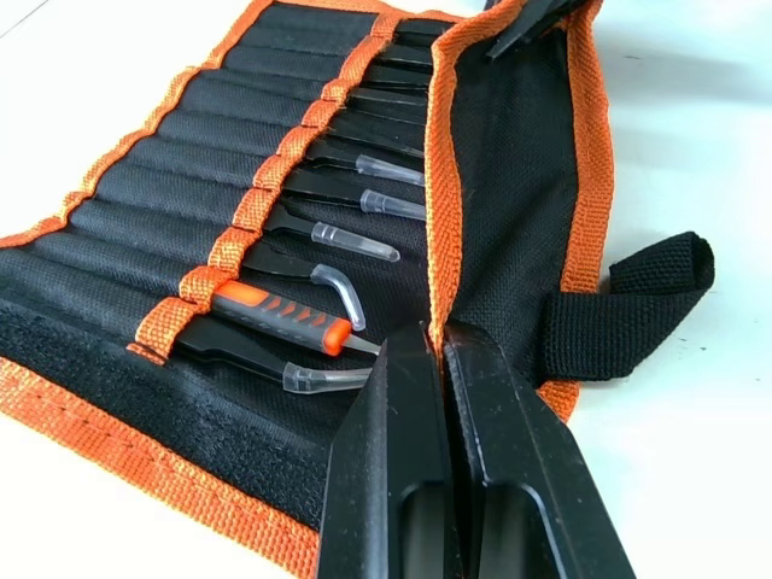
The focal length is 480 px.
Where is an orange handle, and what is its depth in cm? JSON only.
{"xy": [282, 315], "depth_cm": 11.9}
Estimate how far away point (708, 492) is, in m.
0.10
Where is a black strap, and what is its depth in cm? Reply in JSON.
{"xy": [627, 300], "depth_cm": 11.2}
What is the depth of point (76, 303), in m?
0.12
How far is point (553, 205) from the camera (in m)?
0.13
